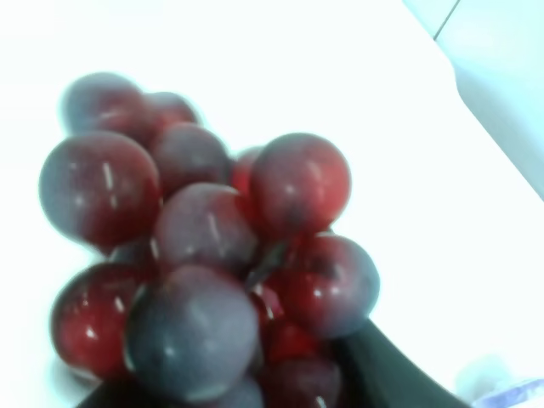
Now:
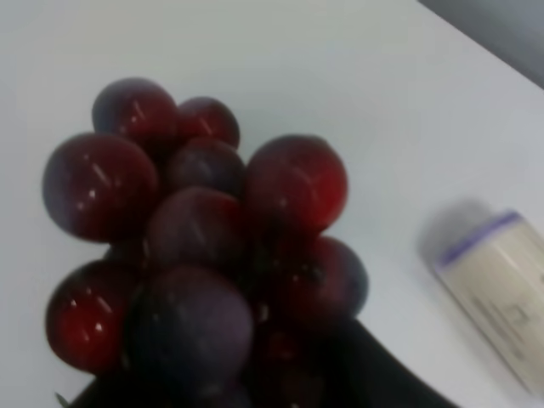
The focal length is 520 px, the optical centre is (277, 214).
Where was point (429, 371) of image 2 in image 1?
out of view
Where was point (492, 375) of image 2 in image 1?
out of view
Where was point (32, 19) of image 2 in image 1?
[113, 14]
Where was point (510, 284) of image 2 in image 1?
out of view
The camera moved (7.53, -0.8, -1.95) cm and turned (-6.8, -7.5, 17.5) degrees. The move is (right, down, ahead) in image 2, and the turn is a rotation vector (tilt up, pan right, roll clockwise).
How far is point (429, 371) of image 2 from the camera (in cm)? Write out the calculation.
In image 1: out of view, so can't triangulate
Depth by eye ≈ 33.8 cm
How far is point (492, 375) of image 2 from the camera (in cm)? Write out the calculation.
In image 1: out of view, so can't triangulate
Depth by eye ≈ 33.8 cm
